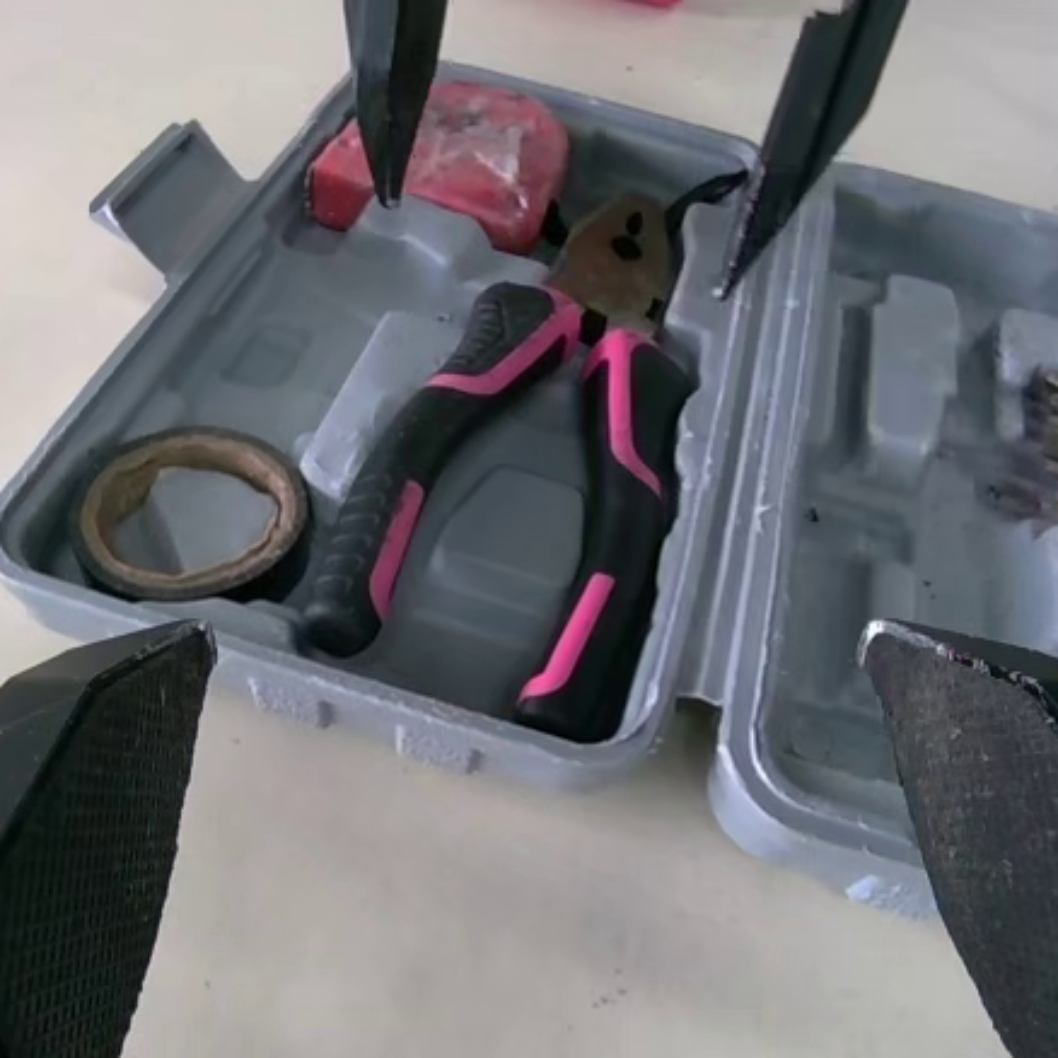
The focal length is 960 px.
If an object sitting exactly at the photo's centre swapped places with the tape roll, which way would that object move, left or right?
[A] right
[B] left
Answer:
[B]
Suppose a robot drags the tape roll a little to the right. Relative to the image, is that away from the centre or toward the centre?
[A] toward the centre
[B] away from the centre
Answer:
[A]
